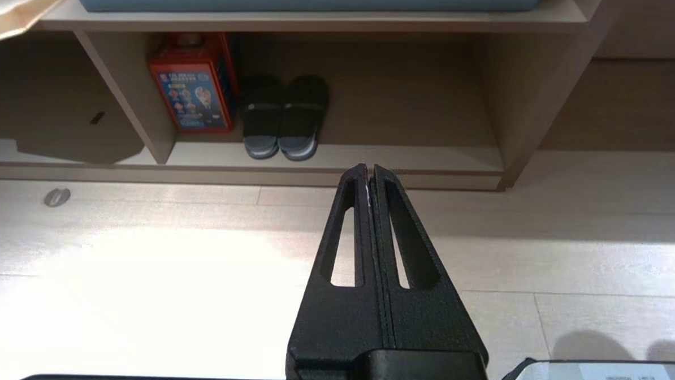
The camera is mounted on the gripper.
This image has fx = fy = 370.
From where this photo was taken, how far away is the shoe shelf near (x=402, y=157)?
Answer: Around 855 mm.
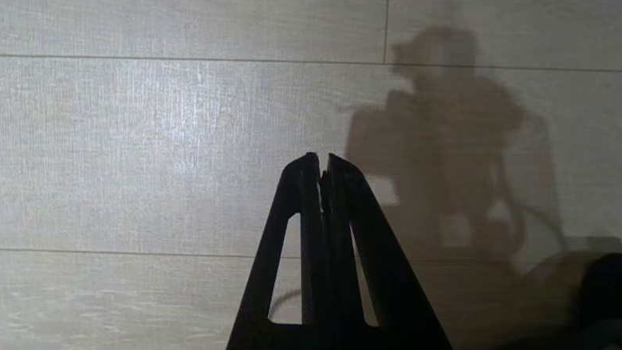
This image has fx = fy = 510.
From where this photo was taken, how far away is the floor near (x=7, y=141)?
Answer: Around 493 mm.
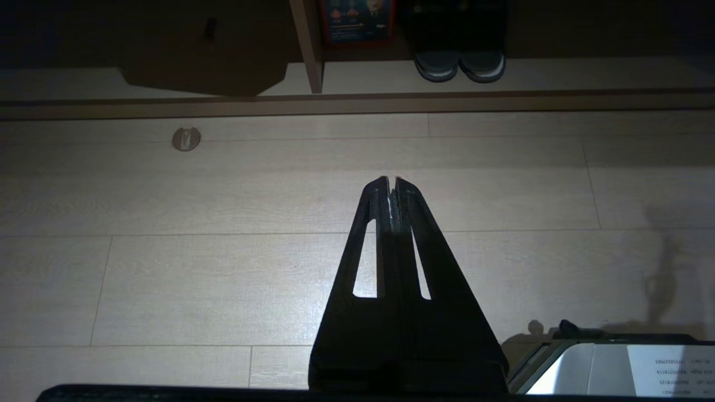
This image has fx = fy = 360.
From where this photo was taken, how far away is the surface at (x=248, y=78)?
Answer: Around 700 mm.
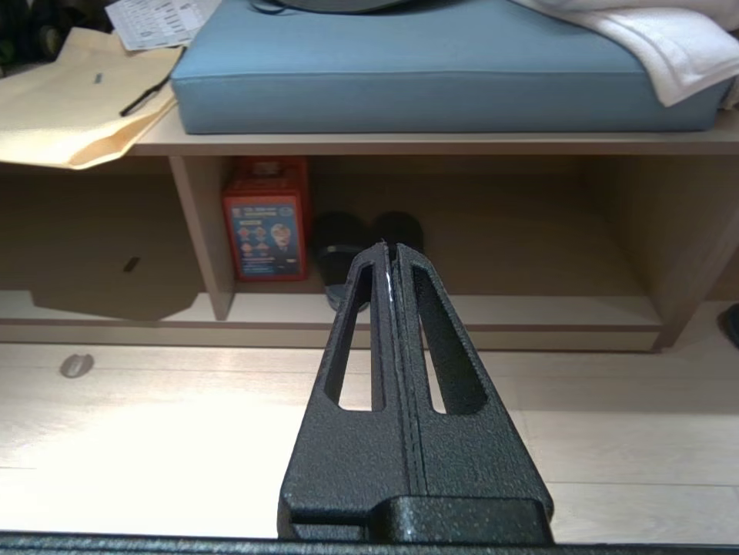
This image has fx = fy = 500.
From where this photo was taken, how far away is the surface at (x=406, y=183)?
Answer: Around 1218 mm.
